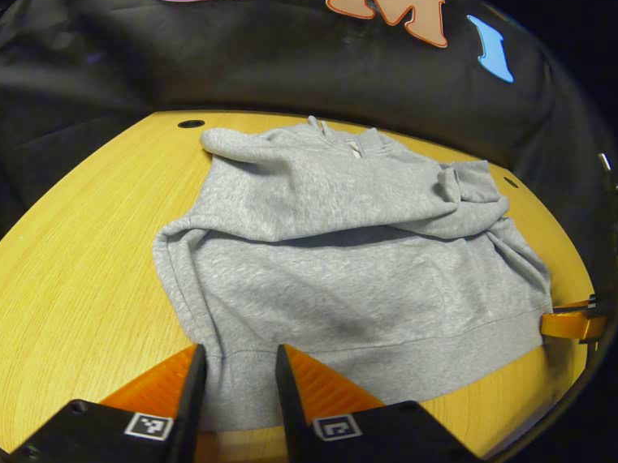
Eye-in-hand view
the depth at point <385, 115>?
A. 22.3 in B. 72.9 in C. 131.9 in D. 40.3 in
A
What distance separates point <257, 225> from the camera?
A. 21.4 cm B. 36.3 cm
A
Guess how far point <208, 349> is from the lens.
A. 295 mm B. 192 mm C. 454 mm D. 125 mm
D
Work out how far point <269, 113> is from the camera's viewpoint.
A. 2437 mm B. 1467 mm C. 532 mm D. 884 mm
C
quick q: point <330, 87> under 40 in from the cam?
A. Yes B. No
A
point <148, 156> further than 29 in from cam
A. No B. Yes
A
